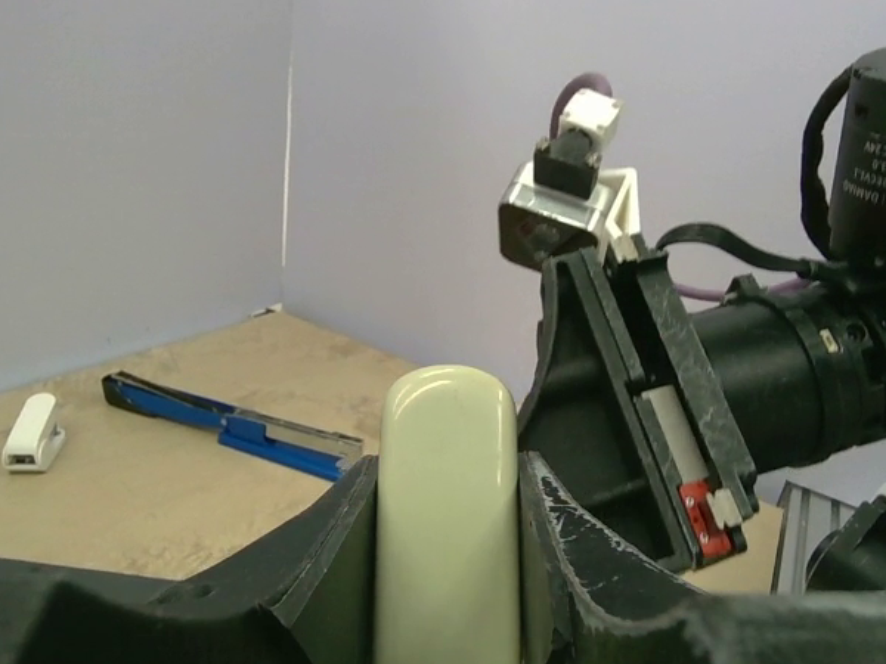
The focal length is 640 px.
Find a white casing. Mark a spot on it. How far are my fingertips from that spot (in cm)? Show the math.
Where the fingertips would meet: pixel (454, 467), depth: about 14.8 cm
White casing: pixel (37, 436), depth: about 50.9 cm
Forward = object depth - fingertip depth = 50.9 - 14.8 = 36.1 cm
Right of the fingertips: about -35.8 cm
Down from the fingertips: about 3.7 cm
Straight-line distance = sqrt(forward^2 + right^2 + down^2) = sqrt(36.1^2 + (-35.8)^2 + 3.7^2) = 51.0 cm
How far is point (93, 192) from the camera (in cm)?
66.2
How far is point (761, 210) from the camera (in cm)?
61.5
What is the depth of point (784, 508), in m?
0.661
